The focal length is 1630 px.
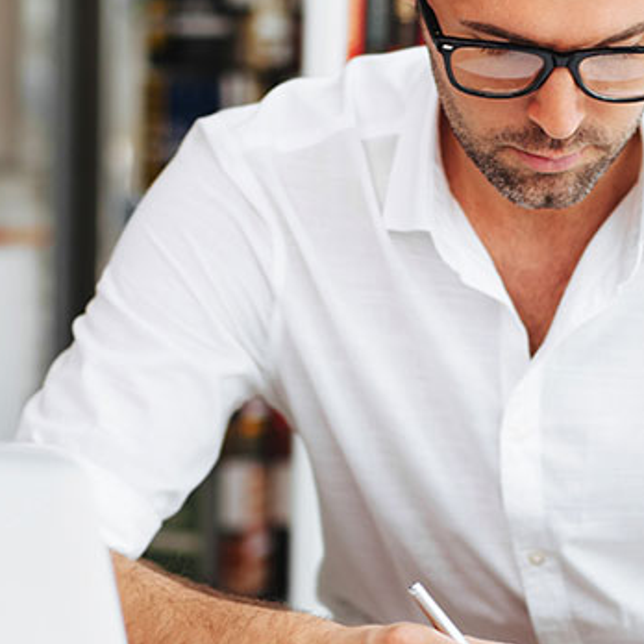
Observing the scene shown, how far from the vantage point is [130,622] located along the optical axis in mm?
1240

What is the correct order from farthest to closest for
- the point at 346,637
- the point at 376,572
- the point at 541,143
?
the point at 376,572 > the point at 541,143 > the point at 346,637

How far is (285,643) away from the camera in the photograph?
111cm

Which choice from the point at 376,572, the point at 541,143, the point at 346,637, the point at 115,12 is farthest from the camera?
the point at 115,12

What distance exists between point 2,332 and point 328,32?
2.25 metres

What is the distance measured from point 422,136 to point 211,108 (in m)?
1.86

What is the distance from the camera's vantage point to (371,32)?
2471mm

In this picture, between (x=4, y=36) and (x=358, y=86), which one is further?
(x=4, y=36)

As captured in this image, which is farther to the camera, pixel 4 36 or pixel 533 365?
pixel 4 36

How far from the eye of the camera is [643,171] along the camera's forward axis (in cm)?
149

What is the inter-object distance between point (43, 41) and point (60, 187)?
2.41 feet

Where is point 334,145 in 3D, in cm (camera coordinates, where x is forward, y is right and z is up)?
(158, 1, 17)

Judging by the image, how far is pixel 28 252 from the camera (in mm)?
4672

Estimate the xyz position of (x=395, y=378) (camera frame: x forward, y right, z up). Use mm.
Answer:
(1545, 69, -53)

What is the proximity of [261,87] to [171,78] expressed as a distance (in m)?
0.23

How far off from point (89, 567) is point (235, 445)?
2.61 meters

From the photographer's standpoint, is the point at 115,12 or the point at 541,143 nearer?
the point at 541,143

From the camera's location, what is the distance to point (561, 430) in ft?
4.90

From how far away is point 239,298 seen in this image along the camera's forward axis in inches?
60.8

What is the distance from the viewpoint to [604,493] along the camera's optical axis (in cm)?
150

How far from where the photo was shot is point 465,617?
1579mm

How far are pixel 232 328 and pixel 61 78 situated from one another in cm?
315

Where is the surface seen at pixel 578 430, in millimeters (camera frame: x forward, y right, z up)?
(1489, 236, -99)
